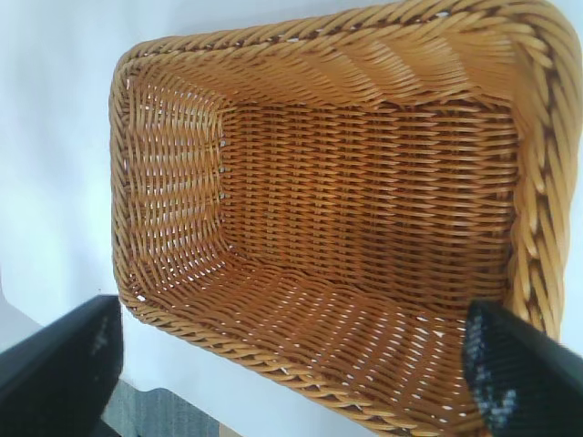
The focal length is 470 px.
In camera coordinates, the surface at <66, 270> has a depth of 21.1 inches.
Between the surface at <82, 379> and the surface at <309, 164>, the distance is 9.5 inches.
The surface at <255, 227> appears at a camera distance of 14.1 inches.
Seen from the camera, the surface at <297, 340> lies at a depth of 10.8 inches.
